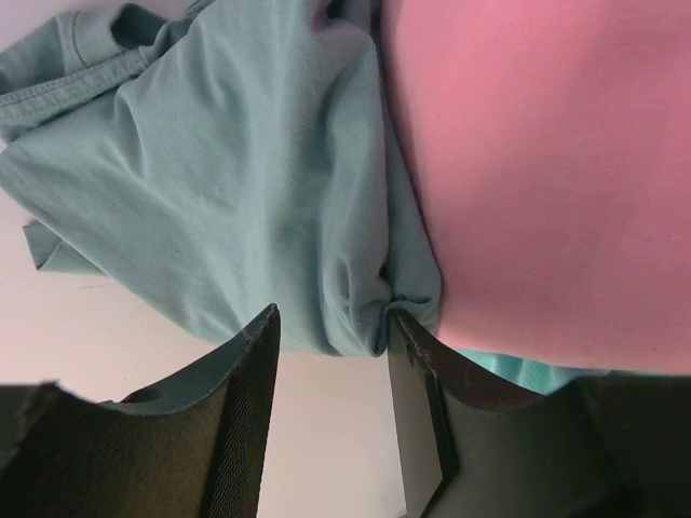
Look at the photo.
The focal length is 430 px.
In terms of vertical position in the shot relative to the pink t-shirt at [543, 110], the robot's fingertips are further down.
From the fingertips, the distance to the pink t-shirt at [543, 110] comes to 9 centimeters.
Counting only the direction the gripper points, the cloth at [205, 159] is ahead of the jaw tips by 7 centimeters.
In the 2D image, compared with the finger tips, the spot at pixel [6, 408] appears lower.
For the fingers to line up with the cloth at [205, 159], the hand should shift 6 centimeters left.
